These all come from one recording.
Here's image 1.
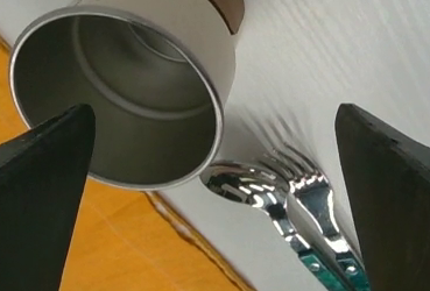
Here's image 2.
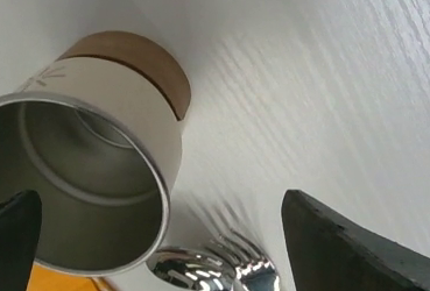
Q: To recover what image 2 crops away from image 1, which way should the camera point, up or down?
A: down
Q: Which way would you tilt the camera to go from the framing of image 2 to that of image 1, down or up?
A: down
